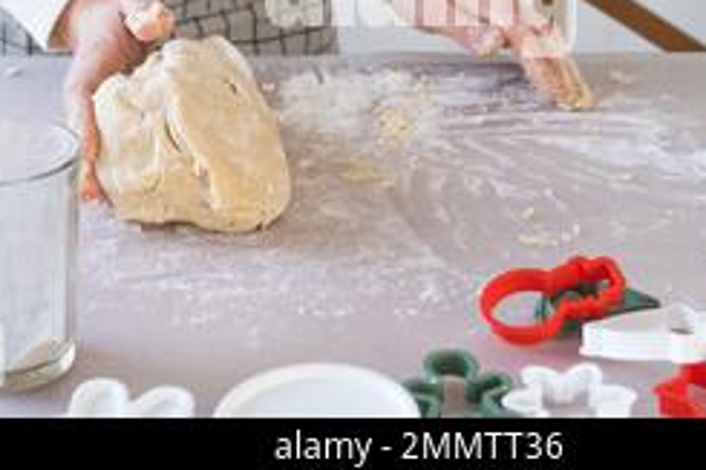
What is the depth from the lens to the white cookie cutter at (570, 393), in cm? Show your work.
Edge pixels: (502, 397), (638, 399)
True size across the view ≈ 6.2 cm
Size in the image = √((638 − 502)² + (399 − 397)²) = 136 px
Focal length ≈ 1700 px
Distance from the camera = focal length × true size ÷ size in the image = 1700 × 6.2 ÷ 136 = 77.5 cm
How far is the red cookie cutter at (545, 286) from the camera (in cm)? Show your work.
Edge pixels: (479, 314), (627, 284)
True size across the view ≈ 7.7 cm
Size in the image = √((627 − 479)² + (314 − 284)²) = 151 px
Distance from the camera = focal length × true size ÷ size in the image = 1700 × 7.7 ÷ 151 = 86.7 cm
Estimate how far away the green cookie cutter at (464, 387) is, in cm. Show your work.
Edge pixels: (403, 383), (513, 383)
True size across the view ≈ 5.0 cm
Size in the image = 513 − 403 = 110 px
Distance from the camera = focal length × true size ÷ size in the image = 1700 × 5.0 ÷ 110 = 77.3 cm
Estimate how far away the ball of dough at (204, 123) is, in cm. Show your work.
Edge pixels: (95, 164), (289, 165)
True size across the view ≈ 10.8 cm
Size in the image = √((289 − 95)² + (165 − 164)²) = 194 px
Distance from the camera = focal length × true size ÷ size in the image = 1700 × 10.8 ÷ 194 = 94.6 cm
